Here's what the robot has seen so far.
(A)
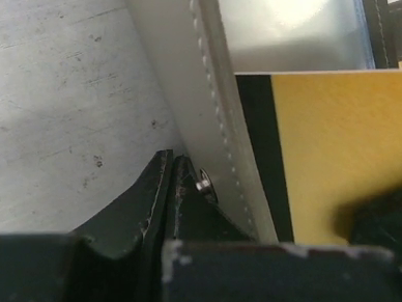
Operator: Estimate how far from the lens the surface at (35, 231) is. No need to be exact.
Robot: 5 inches
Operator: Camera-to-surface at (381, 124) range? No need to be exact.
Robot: 3 inches
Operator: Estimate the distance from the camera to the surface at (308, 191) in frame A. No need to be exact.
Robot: 4 inches
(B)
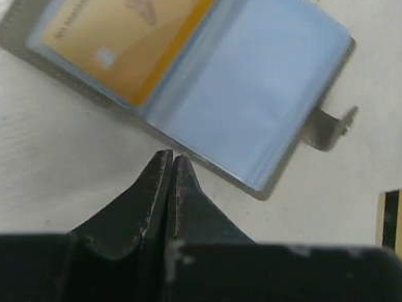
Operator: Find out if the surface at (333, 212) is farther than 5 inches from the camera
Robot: Yes
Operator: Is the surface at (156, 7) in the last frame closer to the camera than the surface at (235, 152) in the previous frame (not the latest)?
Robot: No
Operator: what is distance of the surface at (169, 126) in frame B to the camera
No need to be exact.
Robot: 8 inches
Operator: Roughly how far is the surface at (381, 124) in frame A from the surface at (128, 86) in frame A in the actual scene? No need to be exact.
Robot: 3 inches
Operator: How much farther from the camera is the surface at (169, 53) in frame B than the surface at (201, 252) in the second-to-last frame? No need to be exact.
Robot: 6 inches
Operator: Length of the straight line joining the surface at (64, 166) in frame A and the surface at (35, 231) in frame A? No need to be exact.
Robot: 1 inch
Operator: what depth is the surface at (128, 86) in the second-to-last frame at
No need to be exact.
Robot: 5 inches
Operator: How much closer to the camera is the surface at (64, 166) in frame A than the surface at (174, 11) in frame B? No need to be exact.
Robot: 2 inches
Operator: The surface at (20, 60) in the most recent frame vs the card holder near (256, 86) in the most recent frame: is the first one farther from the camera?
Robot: No
